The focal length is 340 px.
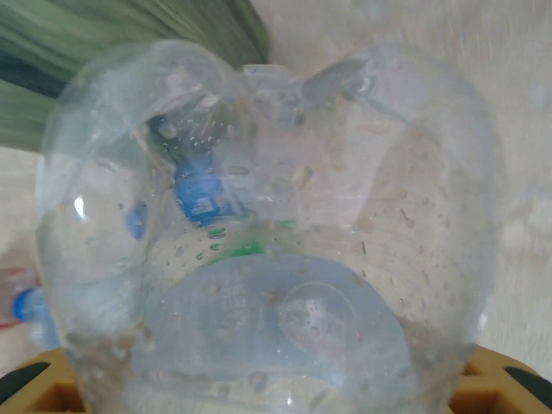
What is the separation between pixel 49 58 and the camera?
0.140 metres

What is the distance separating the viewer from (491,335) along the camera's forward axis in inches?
8.06

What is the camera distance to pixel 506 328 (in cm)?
20.2

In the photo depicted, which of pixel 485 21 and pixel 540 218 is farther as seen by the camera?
pixel 485 21

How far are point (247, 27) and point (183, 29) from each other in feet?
0.254

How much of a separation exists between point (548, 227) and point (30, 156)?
50.7 centimetres

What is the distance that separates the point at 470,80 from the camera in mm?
227

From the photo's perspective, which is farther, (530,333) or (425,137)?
(530,333)

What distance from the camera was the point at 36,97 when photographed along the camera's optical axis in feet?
0.496

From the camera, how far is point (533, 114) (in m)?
0.211

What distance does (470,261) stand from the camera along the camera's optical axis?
14.9 cm

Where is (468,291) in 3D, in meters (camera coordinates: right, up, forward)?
(0.086, -0.038, 0.149)

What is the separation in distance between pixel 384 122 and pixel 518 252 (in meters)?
0.123

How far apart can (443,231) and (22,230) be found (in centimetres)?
44.4

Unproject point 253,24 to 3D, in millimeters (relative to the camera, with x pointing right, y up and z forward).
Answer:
(-16, 139, 260)

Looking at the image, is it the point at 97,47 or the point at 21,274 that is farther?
the point at 21,274

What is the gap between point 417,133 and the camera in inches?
6.43
